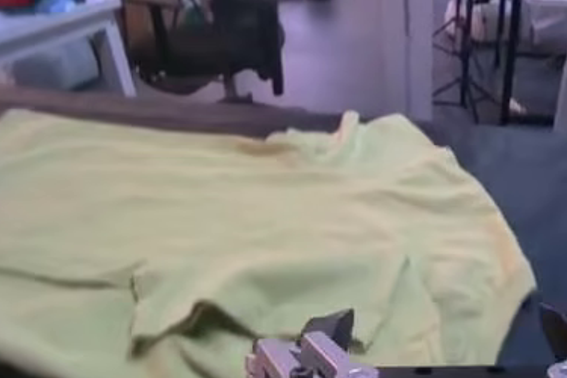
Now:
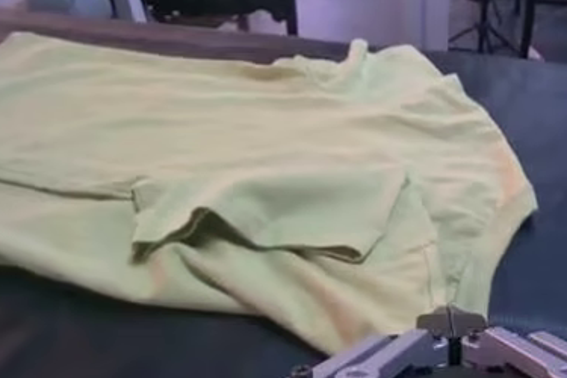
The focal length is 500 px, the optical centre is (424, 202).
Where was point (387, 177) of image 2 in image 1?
[387, 260]
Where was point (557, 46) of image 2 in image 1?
[536, 97]
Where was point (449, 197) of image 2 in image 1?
[448, 276]
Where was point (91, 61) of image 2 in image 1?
[86, 139]
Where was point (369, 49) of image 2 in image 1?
[360, 120]
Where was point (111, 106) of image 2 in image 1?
[106, 187]
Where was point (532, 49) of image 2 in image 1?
[513, 101]
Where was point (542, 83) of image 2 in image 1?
[526, 151]
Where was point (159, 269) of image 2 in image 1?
[158, 366]
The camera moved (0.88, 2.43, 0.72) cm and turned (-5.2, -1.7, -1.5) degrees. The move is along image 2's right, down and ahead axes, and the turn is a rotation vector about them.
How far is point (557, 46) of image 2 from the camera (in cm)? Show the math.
In image 1: (536, 97)
Lens distortion: small
Corrected for the turn = (536, 97) rotated by (5.2, 1.7, 1.5) degrees = (558, 51)
Disparity in y = 51 - 46 = 5 px, too small to triangulate
Depth ~ 264.3 cm
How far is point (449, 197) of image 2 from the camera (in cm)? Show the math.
In image 1: (448, 276)
Lens distortion: small
Corrected for the turn = (448, 276) rotated by (5.2, 1.7, 1.5) degrees = (461, 231)
Disparity in y = 231 - 197 = 34 px
Pixels from centre = 231 - 202 = 29 px
Depth = (focal length * move down - pixels from centre * move ahead) / disparity = (500 * 2.43 - 29 * 0.72) / 34 = (1215 - 20.88) / 34 = 1194.12 / 34 = 35.1 cm
